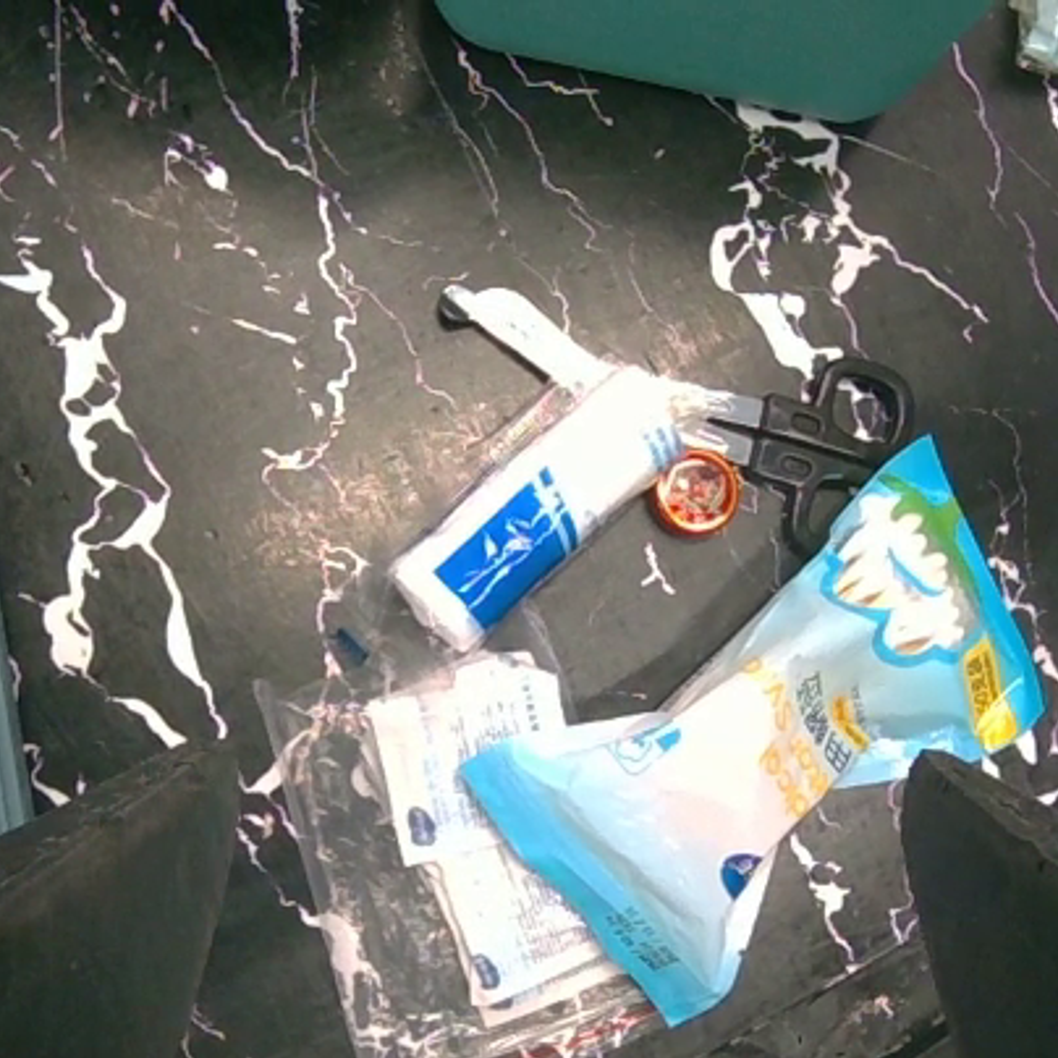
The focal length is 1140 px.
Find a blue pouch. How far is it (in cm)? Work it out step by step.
Position in the image: (875, 669)
Edge pixels: (568, 899), (996, 593)
Span in the image = √((996 - 568)² + (899 - 593)²) = 526 px
Actual span ≈ 15.4 cm
Distance = focal length · actual span / span in the image = 1140 · 15.4 / 526 = 33.4 cm
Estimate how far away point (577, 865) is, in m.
0.292
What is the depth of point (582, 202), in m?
0.330
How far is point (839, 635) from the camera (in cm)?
30.0
